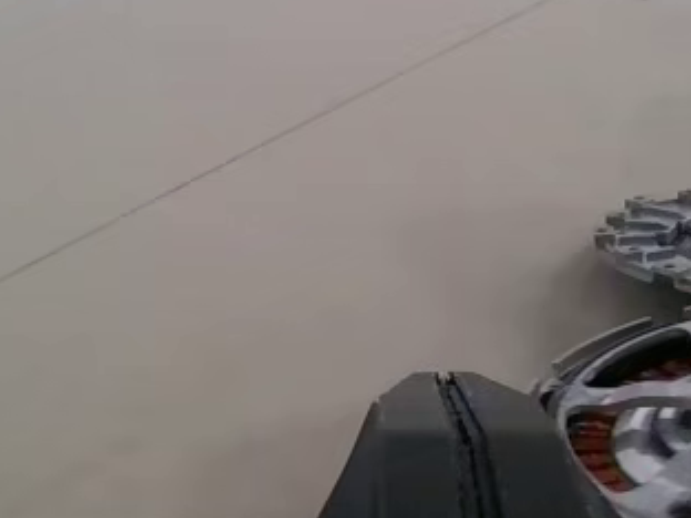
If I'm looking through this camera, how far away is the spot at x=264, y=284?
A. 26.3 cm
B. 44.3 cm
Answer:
A.
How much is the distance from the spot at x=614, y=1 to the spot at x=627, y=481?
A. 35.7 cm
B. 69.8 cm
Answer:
A.
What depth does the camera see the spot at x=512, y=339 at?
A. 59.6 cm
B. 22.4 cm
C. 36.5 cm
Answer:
B.
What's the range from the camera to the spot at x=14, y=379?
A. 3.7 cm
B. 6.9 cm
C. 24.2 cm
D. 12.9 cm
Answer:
C.
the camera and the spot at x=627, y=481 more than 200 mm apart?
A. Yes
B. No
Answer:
B.
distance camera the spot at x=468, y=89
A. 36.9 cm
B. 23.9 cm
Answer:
A.
